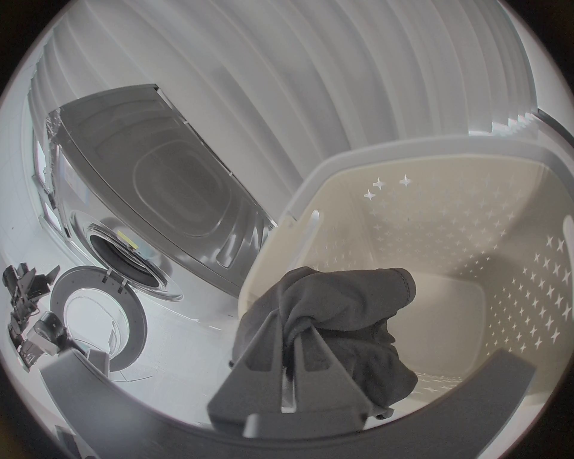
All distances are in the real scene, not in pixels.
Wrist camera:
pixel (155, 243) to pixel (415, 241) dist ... 0.507 meters
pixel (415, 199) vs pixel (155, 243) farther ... pixel (155, 243)
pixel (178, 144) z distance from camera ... 0.357 meters
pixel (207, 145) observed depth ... 0.472 meters
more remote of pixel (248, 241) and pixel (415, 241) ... pixel (248, 241)
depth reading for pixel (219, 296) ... 0.376 meters
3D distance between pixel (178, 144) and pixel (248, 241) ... 0.369 meters
